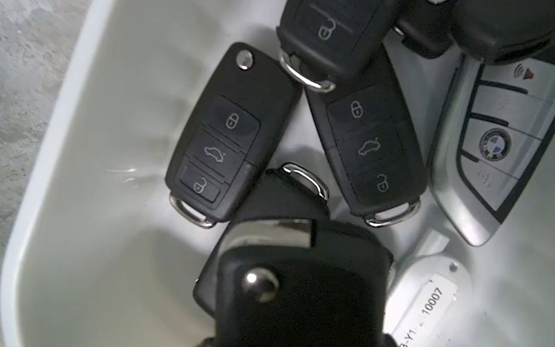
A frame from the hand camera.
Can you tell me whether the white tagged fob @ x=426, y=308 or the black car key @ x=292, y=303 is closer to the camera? The closer one is the black car key.
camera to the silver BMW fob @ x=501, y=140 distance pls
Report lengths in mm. 145mm from the camera.
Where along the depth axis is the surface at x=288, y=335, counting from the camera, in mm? Around 81mm.
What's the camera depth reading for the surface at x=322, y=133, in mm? I'd say 145mm.
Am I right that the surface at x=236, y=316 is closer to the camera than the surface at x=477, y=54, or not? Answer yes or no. yes
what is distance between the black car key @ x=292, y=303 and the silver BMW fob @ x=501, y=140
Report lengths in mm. Around 113mm.
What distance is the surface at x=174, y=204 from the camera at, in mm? 154mm from the camera.
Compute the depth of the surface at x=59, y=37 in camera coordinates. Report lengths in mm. 171mm or so.
